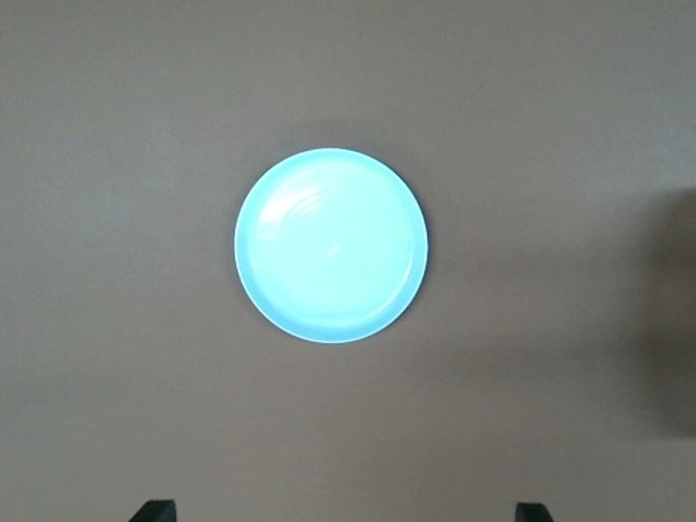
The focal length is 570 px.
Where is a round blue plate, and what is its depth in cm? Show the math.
Position in the image: (333, 246)
Edge pixels: (331, 148), (331, 342)
Apparent span = 342 - 148 = 194 px
Real span ≈ 18.6 cm
Depth = focal length * real span / apparent span = 570 * 18.6 / 194 = 54.6 cm
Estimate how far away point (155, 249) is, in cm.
57.0
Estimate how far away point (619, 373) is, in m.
0.585
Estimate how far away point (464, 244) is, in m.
0.566
